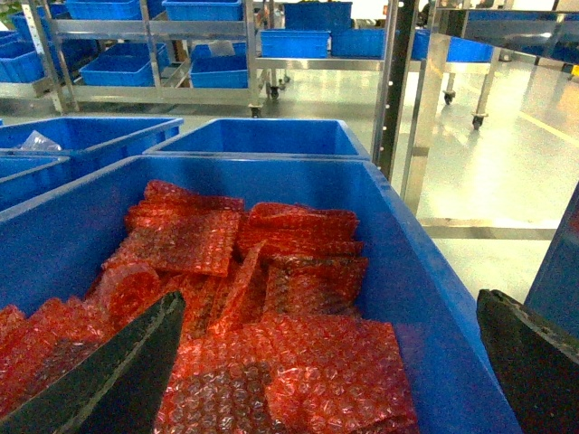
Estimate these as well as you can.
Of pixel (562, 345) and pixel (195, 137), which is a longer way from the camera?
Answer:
pixel (195, 137)
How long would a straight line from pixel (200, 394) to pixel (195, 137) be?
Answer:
62.6cm
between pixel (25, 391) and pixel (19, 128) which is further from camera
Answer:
pixel (19, 128)
